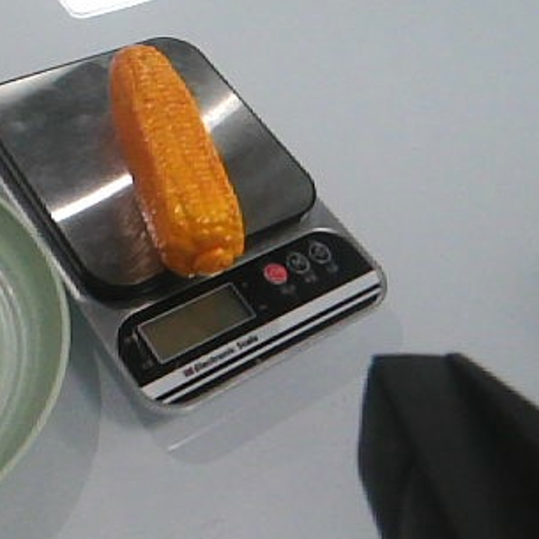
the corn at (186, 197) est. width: 4 centimeters.
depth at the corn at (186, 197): 37 centimeters.
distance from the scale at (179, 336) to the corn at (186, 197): 7 centimeters.
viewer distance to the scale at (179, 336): 39 centimeters.
